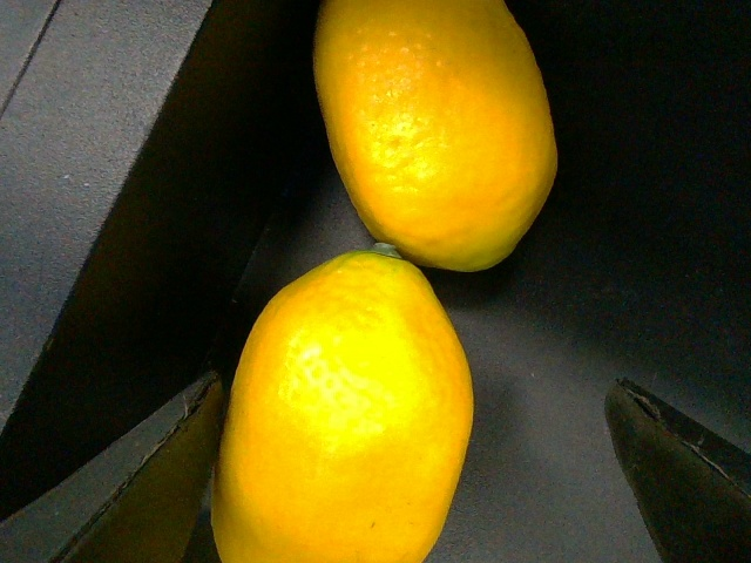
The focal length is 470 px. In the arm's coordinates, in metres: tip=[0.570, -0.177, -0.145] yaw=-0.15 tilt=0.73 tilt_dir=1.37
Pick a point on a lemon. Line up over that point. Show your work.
Lemon: pixel (345, 436)
Where the gripper would land: (412, 392)
Offset right in the picture ≈ -0.014 m
Offset up in the picture ≈ -0.007 m
Picture right, in the arm's axes = (cos(yaw), sin(yaw)) = (cos(-0.15), sin(-0.15)) = (0.989, -0.149)
Picture up, in the arm's axes = (-sin(yaw), cos(yaw)) = (0.149, 0.989)
Move = offset right × picture right + offset up × picture up = -0.014 × (0.989, -0.149) + (-0.007) × (0.149, 0.989) = (-0.015, -0.005) m
Goal = tip + move = (0.570, -0.177) + (-0.015, -0.005) = (0.555, -0.182) m
Length of the move = √((-0.015)² + (-0.005)²) = 0.016 m
Lined up before the move (within 0.02 m)? 0.016 < 0.02, so yes
